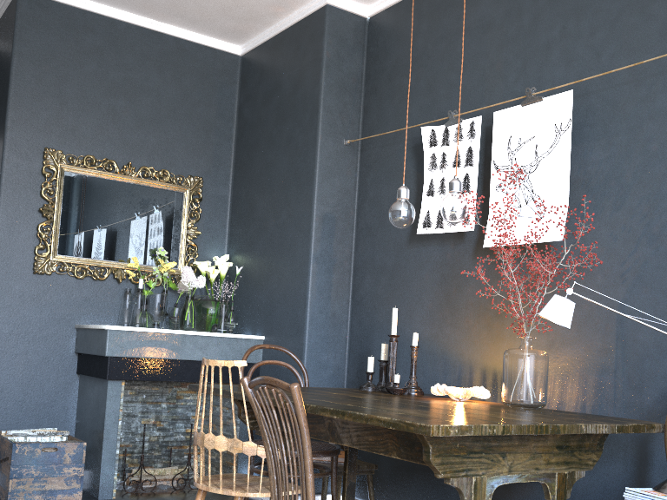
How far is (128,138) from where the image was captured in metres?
5.04

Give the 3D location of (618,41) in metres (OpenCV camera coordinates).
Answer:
(1.18, -0.86, 3.24)

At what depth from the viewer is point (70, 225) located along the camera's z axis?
4762 mm

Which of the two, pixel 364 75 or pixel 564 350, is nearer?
pixel 564 350

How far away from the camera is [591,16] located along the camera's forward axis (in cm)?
337

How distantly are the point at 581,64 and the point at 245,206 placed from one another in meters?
2.53

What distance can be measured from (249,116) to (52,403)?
2268 millimetres

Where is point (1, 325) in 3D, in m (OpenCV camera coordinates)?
(-1.95, 0.45, 4.51)

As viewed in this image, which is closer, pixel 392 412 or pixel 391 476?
pixel 392 412

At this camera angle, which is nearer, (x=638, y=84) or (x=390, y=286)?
(x=638, y=84)

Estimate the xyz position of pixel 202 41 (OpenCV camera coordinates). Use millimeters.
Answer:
(-896, -1427, 5371)

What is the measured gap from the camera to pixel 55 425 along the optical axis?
463cm

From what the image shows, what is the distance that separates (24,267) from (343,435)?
2684mm

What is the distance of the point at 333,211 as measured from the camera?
456cm

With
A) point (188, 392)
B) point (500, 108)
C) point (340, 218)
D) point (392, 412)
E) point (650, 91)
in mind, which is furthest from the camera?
point (188, 392)

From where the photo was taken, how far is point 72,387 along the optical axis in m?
4.70

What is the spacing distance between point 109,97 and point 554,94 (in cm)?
286

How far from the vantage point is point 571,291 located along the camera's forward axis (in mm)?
2620

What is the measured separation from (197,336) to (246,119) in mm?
1642

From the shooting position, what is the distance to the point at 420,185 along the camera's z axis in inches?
165

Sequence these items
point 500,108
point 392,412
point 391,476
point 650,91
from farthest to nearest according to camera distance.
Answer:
point 391,476 → point 500,108 → point 650,91 → point 392,412

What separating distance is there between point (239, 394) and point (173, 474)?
1.99 meters

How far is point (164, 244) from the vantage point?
5094 mm
